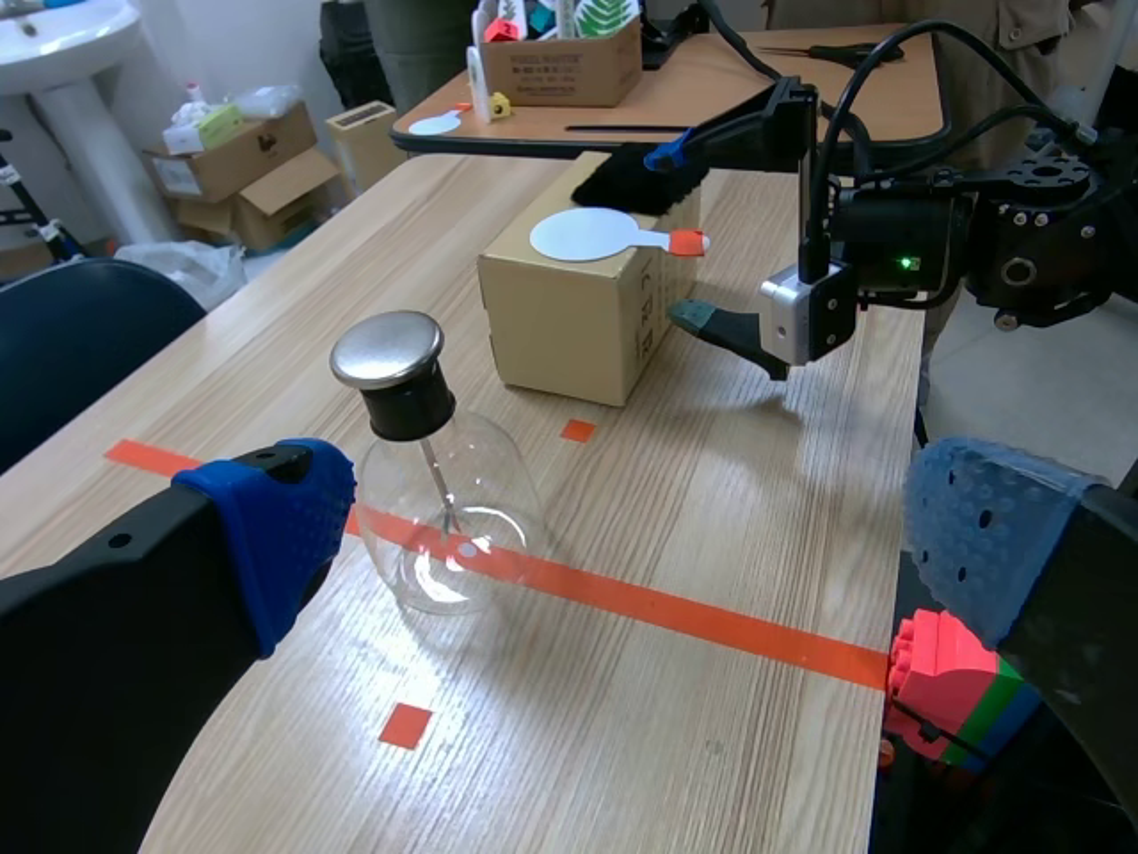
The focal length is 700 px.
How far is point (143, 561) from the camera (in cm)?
7.3
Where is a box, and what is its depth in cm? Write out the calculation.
Pixel: (578, 330)
Endpoints: (511, 223), (646, 364)
Apparent size = √((646 − 511)² + (364 − 223)²) = 195 px
Actual size ≈ 13.5 cm
Distance = focal length × actual size ÷ apparent size = 700 × 13.5 ÷ 195 = 48.5 cm
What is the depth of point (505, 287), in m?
0.45
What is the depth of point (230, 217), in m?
2.15
